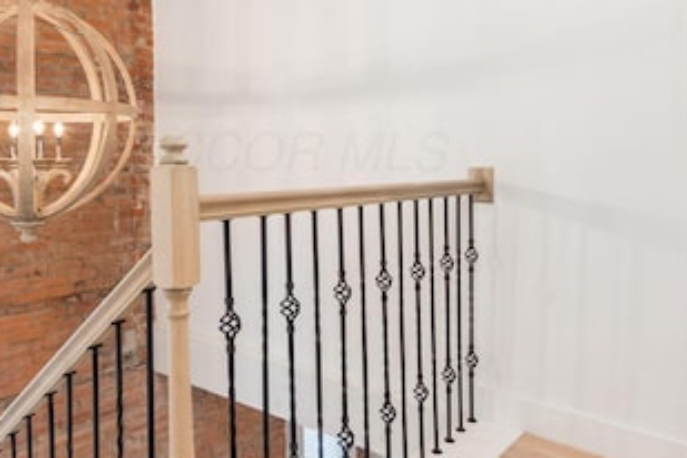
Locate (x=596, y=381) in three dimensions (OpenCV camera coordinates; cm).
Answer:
(93, 55, 258)

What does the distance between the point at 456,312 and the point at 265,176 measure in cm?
138

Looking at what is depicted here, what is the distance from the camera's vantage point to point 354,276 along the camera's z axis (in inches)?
133

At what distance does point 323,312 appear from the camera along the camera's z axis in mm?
3403

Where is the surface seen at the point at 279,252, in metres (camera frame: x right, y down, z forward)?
(-0.37, 0.12, 3.69)

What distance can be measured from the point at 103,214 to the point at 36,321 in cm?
75

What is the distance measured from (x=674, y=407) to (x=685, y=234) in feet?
1.98

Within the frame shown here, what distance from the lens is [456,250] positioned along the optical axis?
2744mm

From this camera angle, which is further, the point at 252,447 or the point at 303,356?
the point at 252,447

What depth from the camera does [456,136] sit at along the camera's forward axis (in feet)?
9.36

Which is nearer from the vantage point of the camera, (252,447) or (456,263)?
(456,263)

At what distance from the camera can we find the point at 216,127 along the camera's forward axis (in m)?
3.88

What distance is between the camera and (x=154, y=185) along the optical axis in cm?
148

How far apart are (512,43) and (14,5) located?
6.21 feet

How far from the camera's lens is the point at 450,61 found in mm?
2833

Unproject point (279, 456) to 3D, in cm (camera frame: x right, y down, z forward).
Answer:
(-48, 160, 492)

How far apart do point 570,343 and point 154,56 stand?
3059mm

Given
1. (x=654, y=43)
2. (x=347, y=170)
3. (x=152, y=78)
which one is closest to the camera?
(x=654, y=43)

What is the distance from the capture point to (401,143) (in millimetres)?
3044

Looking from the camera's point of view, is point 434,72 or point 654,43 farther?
point 434,72

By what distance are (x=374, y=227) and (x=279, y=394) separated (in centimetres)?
118

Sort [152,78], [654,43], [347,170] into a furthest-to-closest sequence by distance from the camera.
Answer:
1. [152,78]
2. [347,170]
3. [654,43]

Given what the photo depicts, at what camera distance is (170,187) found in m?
1.46
